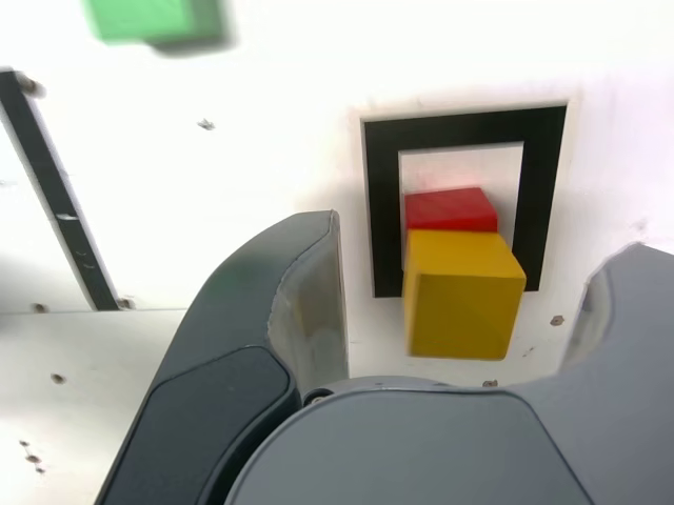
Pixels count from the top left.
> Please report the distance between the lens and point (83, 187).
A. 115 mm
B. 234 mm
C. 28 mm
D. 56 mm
B.
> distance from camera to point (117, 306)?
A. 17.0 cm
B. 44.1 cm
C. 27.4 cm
C.
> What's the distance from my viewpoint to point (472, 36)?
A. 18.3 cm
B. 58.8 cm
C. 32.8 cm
A.
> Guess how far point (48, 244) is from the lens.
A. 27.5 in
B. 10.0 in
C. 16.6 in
B.
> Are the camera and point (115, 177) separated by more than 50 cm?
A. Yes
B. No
B.
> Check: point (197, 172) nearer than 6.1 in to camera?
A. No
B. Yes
A.
